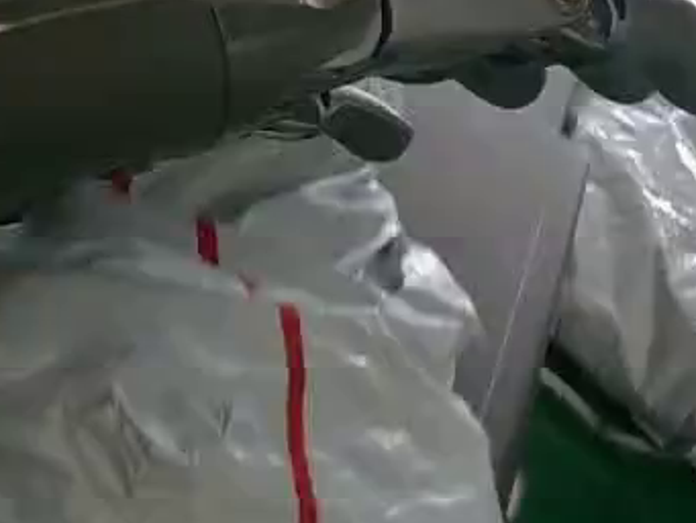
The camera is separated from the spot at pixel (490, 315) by 0.300 m.
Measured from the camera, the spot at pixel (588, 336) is 0.422 m away.
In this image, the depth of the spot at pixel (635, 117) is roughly 0.502 m.
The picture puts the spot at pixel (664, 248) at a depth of 0.441 m.
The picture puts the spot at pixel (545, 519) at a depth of 0.393 m.
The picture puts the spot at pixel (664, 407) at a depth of 0.420 m.
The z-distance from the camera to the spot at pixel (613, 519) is 0.410 m.
